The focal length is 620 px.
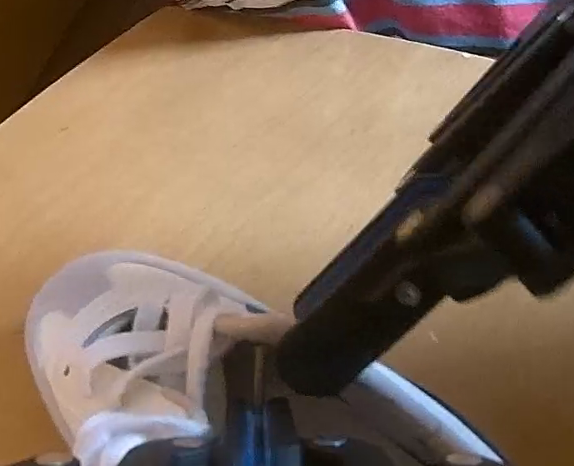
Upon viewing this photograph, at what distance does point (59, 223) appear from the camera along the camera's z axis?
384 millimetres

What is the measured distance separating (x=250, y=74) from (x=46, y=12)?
0.74 meters

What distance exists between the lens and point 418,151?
36.0 centimetres

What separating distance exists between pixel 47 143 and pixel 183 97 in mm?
114

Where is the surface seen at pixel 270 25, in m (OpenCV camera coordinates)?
(-0.013, -0.179, 0.516)

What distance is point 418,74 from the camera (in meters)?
0.42

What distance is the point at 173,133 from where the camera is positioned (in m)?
0.43

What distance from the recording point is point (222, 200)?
36.5 centimetres

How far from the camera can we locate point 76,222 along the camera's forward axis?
0.38m

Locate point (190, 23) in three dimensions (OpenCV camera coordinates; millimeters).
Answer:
(-88, -196, 556)

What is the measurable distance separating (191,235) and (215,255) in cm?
2.5

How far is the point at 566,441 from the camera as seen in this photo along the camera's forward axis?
22.0 cm

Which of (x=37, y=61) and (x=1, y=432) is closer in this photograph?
(x=1, y=432)

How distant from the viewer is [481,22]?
18.52 inches

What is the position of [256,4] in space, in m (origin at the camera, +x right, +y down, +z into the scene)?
(-0.024, -0.192, 0.498)

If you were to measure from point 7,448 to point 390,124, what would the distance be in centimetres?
28.8

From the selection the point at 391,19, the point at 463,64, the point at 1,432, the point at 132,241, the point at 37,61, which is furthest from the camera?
the point at 37,61

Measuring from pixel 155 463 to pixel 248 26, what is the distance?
1.583 ft

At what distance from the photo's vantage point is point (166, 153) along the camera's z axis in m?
0.41

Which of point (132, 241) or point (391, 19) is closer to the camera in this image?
point (132, 241)

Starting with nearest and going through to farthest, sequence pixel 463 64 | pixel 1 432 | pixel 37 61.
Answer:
pixel 1 432
pixel 463 64
pixel 37 61

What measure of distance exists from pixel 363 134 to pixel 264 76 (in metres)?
0.11
